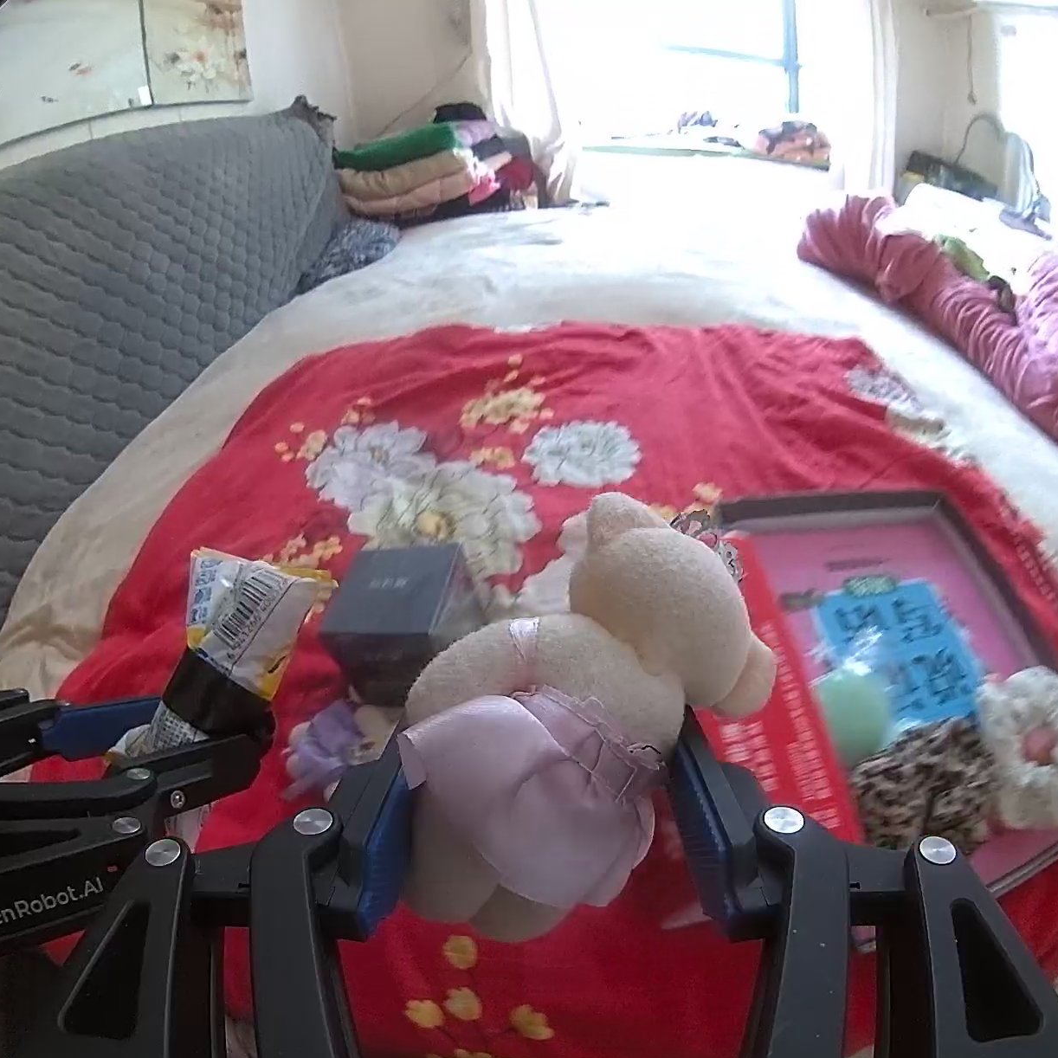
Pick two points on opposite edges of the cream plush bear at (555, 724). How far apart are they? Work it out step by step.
Actual span ≈ 5.1 cm
Edges: (452, 645), (648, 796)
Span in the image = √((648 - 452)² + (796 - 645)²) = 247 px
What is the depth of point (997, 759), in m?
0.197
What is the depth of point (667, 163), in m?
2.102
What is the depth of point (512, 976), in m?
0.197
